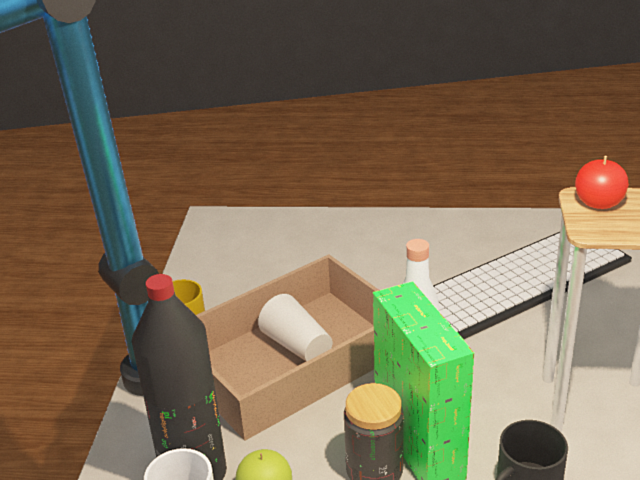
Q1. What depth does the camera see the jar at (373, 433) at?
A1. 107.7 centimeters

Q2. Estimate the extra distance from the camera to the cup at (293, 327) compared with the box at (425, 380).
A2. 28.5 centimeters

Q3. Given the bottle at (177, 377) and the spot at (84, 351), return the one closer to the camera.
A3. the bottle at (177, 377)

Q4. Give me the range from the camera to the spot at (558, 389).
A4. 115.7 centimeters

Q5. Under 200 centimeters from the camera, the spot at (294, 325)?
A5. yes

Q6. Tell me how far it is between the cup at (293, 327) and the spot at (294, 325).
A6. 0.3 centimeters

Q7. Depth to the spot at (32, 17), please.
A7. 100.2 centimeters

